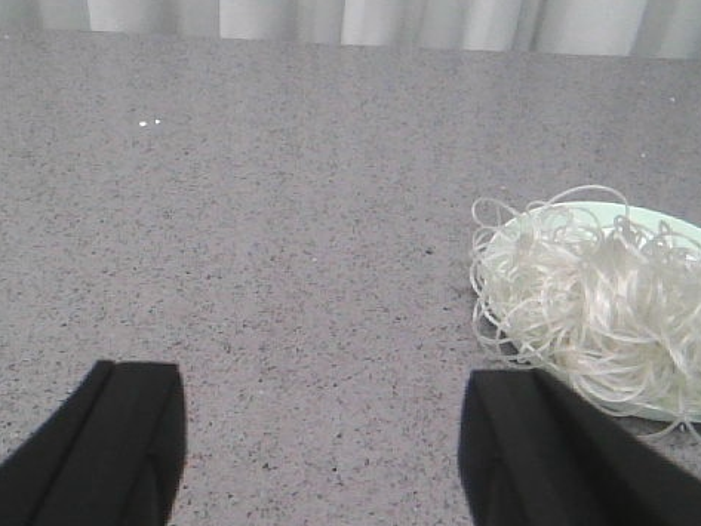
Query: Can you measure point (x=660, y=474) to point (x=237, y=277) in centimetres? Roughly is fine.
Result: roughly 39 centimetres
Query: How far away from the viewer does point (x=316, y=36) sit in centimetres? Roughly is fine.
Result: roughly 77 centimetres
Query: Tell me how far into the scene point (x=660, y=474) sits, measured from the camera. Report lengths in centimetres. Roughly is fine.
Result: roughly 8 centimetres
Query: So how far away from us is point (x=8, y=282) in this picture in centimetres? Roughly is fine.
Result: roughly 45 centimetres
